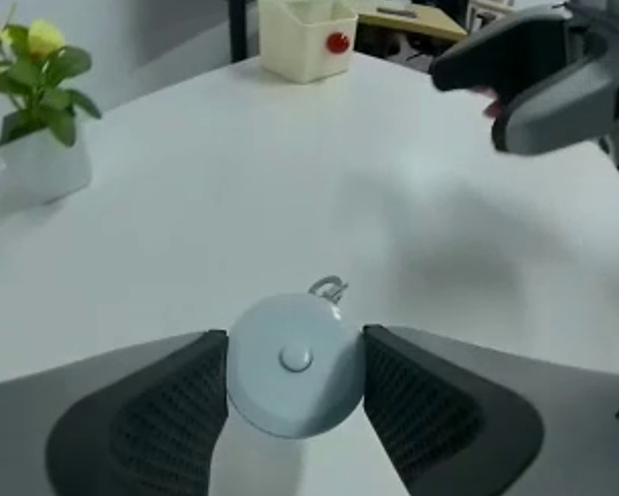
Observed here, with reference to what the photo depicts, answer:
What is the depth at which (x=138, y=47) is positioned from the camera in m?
0.630

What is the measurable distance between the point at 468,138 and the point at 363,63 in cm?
24.3

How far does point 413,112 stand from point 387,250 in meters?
0.229

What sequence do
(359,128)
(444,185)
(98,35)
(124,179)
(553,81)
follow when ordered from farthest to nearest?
(98,35) > (359,128) > (444,185) > (124,179) > (553,81)

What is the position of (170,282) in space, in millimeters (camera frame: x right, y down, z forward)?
(-89, 25, 190)

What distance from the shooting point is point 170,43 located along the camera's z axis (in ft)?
2.476

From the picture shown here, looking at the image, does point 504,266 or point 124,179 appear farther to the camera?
point 124,179

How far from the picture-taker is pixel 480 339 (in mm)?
182

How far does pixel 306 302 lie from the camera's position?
0.111 meters

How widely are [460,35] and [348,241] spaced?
4.076 ft

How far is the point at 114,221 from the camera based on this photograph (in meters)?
0.213

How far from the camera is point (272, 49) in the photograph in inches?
14.84

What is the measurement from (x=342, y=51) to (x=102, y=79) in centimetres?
59.4

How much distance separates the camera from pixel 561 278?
0.210 meters

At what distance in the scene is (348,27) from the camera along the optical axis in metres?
0.357

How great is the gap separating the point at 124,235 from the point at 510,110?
0.836ft

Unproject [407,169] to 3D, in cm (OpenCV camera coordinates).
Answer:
(9.5, -7.3, 27.8)

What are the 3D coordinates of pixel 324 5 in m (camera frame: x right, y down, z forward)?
(0.028, -0.363, 0.365)

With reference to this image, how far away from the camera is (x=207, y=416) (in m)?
0.088

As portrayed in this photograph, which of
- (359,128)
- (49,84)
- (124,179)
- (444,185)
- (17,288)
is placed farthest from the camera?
(359,128)

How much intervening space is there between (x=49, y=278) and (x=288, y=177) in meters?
0.204

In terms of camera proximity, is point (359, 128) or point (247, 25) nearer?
point (359, 128)

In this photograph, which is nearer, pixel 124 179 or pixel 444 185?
pixel 124 179
